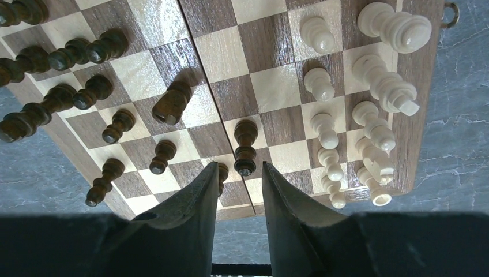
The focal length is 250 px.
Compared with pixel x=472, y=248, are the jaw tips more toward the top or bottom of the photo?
Top
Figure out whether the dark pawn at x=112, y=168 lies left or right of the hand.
Left
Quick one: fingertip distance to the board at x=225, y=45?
7.6 centimetres
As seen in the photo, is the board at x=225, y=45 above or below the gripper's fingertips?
Above
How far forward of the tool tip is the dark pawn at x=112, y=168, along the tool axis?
3.1 centimetres
